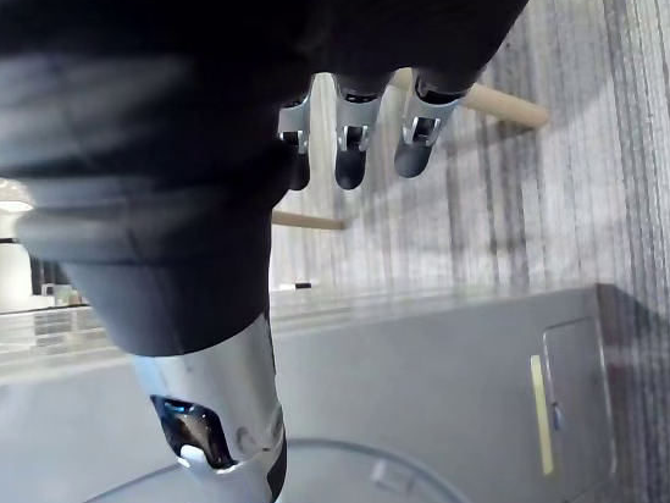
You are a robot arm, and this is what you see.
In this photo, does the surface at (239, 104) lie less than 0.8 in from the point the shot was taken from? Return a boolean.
False
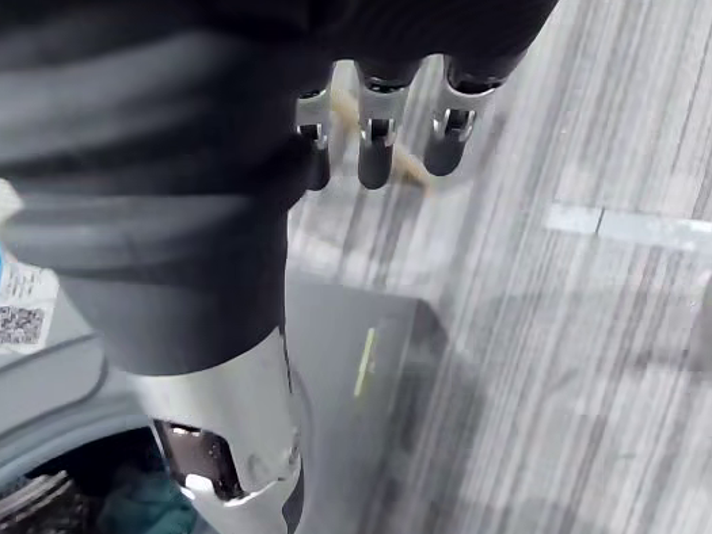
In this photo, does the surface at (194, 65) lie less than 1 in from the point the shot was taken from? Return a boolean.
False
